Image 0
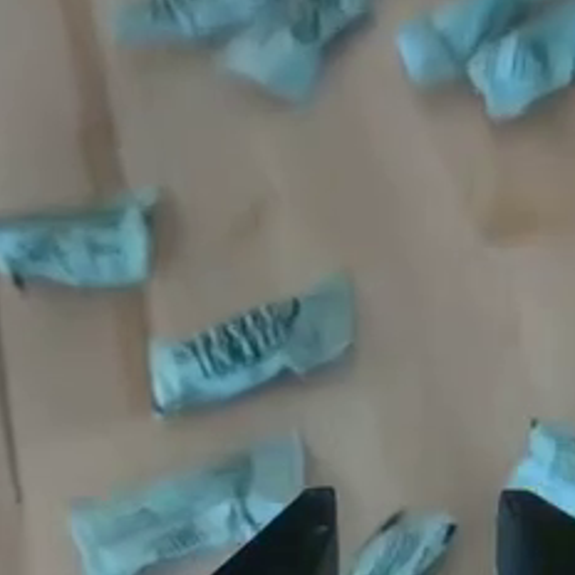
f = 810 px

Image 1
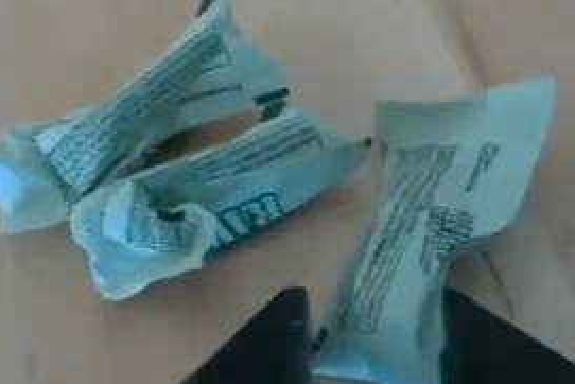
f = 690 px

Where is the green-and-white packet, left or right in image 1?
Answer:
right
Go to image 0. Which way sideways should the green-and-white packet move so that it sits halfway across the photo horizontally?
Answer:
right
